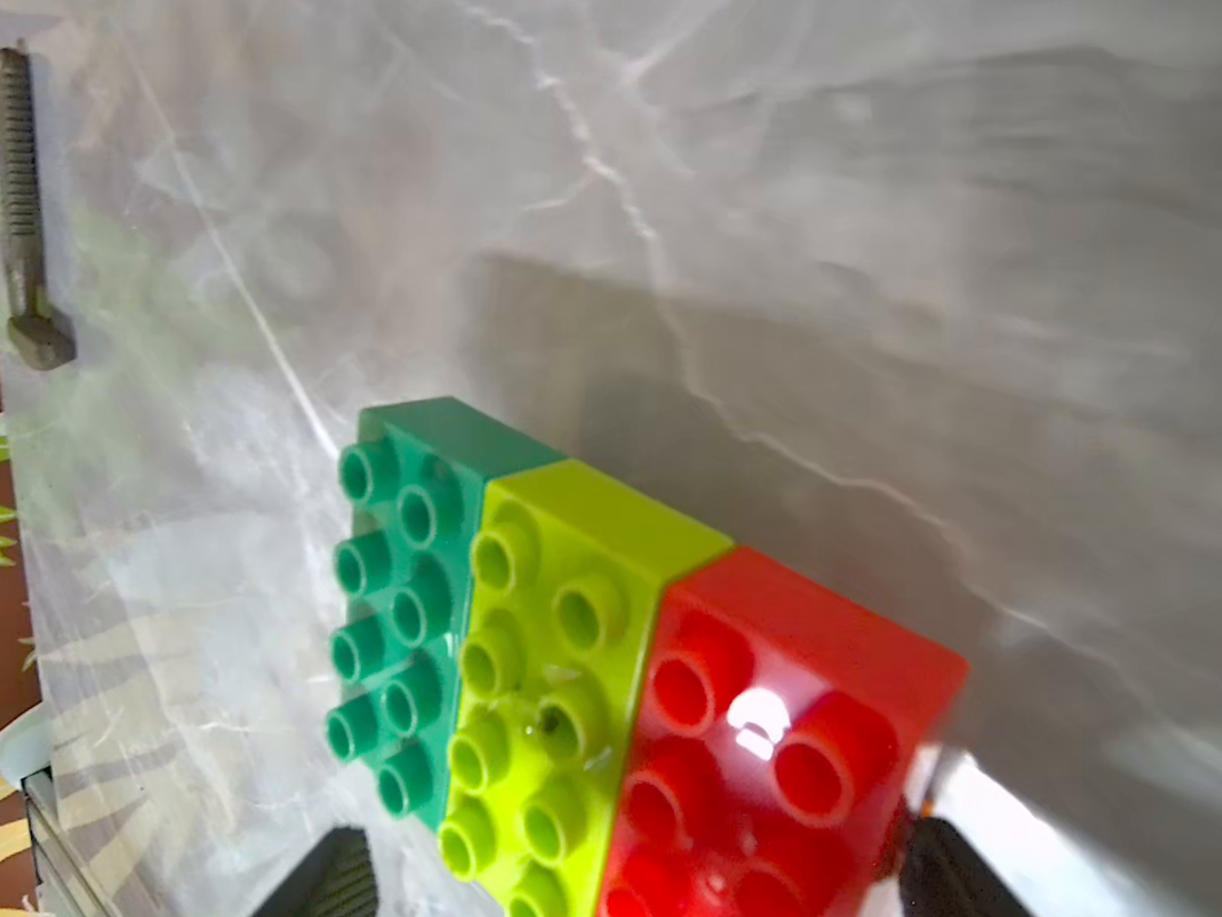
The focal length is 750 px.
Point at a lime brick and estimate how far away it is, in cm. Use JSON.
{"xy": [580, 550], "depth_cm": 10.0}
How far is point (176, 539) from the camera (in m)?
0.283
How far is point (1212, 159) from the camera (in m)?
0.083
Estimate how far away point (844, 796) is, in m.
0.080
